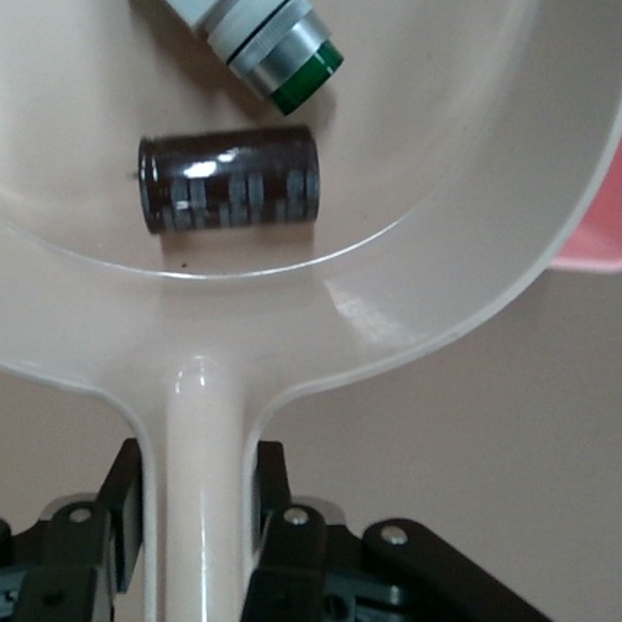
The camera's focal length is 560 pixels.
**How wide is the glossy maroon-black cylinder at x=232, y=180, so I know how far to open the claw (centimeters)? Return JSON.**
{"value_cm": 3.0}

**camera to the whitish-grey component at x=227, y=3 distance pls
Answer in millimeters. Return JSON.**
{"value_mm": 158}

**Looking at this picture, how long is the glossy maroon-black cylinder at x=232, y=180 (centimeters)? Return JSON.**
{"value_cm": 5.3}

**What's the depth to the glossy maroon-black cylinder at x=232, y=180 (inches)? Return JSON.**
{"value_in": 6.6}

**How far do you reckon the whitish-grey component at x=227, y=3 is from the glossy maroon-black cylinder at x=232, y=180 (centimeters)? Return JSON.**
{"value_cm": 4.9}

